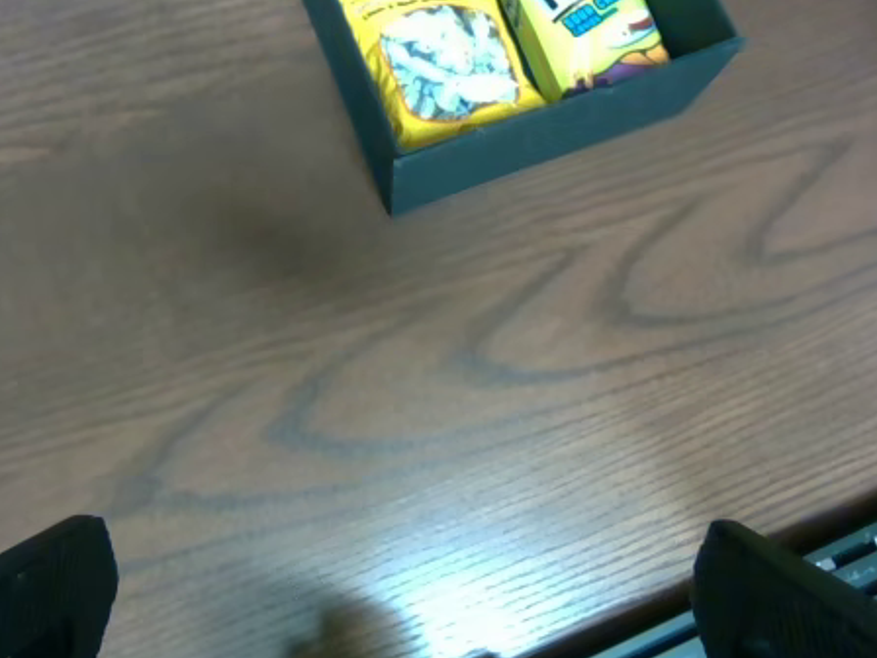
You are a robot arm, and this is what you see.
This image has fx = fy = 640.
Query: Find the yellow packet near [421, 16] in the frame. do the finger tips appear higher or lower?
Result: lower
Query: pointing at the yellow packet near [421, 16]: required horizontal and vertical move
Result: 0.013 metres right; 0.073 metres up
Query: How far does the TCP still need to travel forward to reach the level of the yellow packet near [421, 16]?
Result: 0.347 metres
